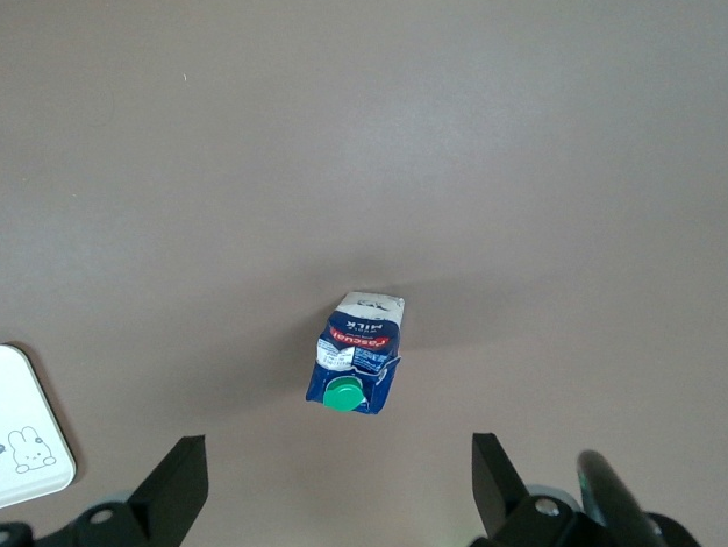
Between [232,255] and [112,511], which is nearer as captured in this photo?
[112,511]

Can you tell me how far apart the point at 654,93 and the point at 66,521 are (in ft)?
3.189

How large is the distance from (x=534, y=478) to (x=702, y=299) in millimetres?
325

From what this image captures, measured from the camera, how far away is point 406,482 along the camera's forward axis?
2.046ft

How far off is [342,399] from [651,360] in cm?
44.4

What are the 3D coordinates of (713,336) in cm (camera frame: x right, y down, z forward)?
(45.7, 8.3, 57.7)

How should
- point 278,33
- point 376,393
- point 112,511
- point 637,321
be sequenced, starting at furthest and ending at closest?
point 637,321 > point 278,33 > point 376,393 > point 112,511

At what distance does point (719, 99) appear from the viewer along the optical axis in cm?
52.7

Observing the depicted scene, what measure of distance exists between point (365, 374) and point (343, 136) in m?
0.301

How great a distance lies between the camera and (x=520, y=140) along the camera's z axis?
0.542m

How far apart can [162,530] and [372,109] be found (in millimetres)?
503

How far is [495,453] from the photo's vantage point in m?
0.129

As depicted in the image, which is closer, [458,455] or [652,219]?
[652,219]

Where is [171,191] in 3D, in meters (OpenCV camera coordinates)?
(-0.241, -0.103, 0.564)

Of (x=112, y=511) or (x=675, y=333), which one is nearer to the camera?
(x=112, y=511)

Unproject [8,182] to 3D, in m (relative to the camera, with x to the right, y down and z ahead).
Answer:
(-0.447, -0.115, 0.567)

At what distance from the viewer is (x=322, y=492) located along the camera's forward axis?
2.067 ft

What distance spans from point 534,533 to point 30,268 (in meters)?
0.683

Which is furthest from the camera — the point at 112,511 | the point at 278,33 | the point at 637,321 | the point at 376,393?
the point at 637,321

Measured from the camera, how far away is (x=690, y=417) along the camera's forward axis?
596mm

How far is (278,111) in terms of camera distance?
21.42 inches

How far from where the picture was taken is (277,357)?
59.8 cm

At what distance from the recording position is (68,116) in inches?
21.72
